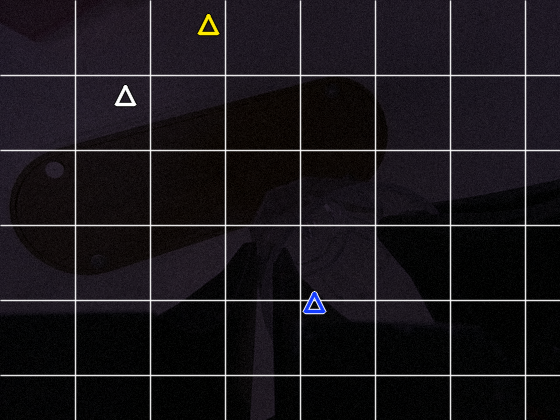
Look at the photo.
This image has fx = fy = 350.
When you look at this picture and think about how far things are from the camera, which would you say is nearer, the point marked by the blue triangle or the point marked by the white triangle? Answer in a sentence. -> Of the point marked by the blue triangle and the point marked by the white triangle, the camera is closer to the point marked by the blue triangle.
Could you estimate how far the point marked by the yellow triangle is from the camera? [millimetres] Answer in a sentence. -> From the lens, the point marked by the yellow triangle is about 277 millimeters away.
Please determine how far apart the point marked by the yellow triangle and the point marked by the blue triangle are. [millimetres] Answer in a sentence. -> The point marked by the yellow triangle and the point marked by the blue triangle sit about 268 millimeters from each other.
